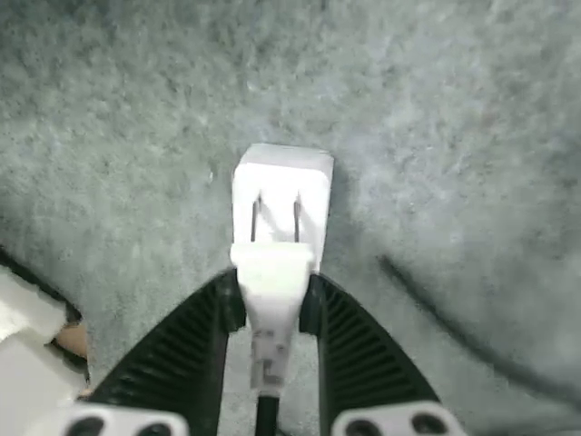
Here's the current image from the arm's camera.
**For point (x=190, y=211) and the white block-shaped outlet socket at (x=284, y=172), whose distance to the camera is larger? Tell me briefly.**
Point (x=190, y=211), by depth.

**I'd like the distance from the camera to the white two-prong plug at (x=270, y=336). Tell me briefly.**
That's 4.6 inches.

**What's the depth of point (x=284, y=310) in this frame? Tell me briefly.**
Roughly 4.5 inches from the viewpoint.

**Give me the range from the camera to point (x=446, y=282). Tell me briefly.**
Close to 5.9 inches.

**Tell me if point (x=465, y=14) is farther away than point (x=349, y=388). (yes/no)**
Yes.

